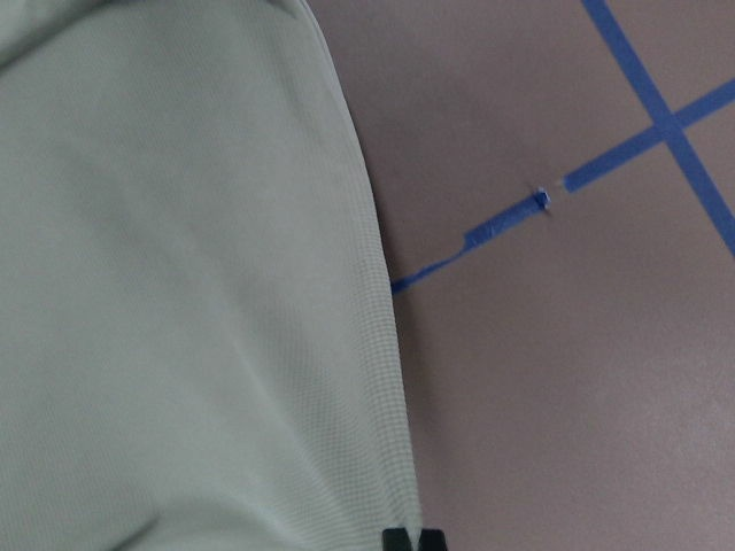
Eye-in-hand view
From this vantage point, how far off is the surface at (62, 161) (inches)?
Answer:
13.1 in from the camera.
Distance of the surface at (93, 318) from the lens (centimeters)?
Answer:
Somewhere near 33.1 cm.
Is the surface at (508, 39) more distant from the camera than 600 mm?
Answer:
no
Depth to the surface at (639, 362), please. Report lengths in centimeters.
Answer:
It's 27.8 cm away.
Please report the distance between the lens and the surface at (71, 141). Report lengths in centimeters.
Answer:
Looks like 33.2 cm.
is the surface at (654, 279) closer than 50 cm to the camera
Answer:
yes
